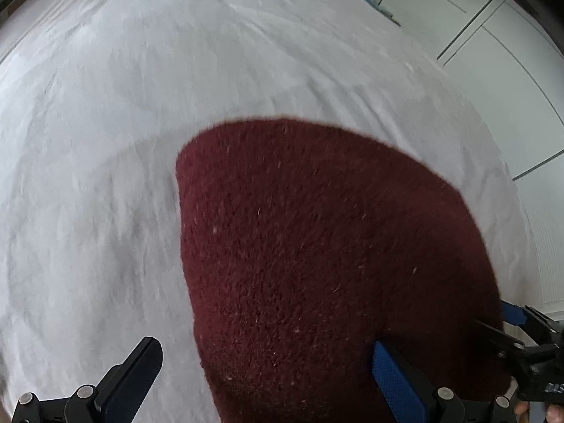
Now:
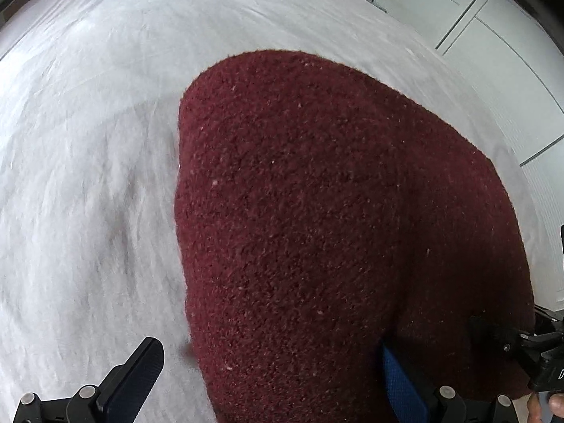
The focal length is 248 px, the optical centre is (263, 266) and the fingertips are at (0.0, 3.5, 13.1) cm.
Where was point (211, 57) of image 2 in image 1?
[209, 87]
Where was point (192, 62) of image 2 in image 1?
[191, 93]
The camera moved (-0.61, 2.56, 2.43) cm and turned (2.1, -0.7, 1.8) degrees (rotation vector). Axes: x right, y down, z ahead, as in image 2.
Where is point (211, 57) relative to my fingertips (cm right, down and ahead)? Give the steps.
Match in image 1: (209, 87)
Lens distortion: too large to triangulate
Depth by eye ≈ 14.5 cm
Right of the camera ≈ -4.2 cm
Down from the camera ≈ -16.9 cm
From the fingertips = (right, down, depth) − fingertips = (-4.2, -16.9, 14.5) − (0.0, 3.5, 13.1) = (-4.2, -20.4, 1.4) cm
Between the fingers? no
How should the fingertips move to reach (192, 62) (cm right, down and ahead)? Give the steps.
Match in image 1: (191, 93)
Lens distortion: too large to triangulate
Depth by eye ≈ 13.8 cm
Right of the camera ≈ -5.5 cm
Down from the camera ≈ -15.8 cm
From the fingertips = (right, down, depth) − fingertips = (-5.5, -15.8, 13.8) − (0.0, 3.5, 13.1) = (-5.5, -19.3, 0.7) cm
Between the fingers? no
